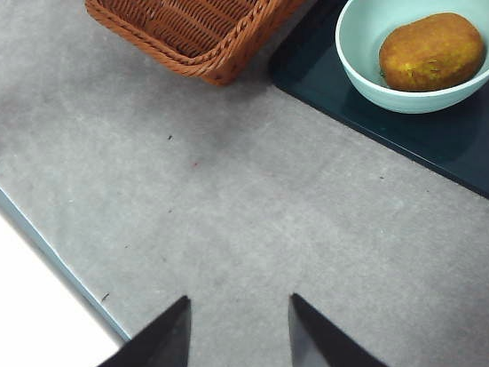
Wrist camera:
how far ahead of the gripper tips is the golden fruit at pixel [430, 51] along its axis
20.3 cm
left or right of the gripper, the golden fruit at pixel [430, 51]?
right
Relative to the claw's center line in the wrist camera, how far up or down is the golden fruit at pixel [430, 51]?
7.5 cm up
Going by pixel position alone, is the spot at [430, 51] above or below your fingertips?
above
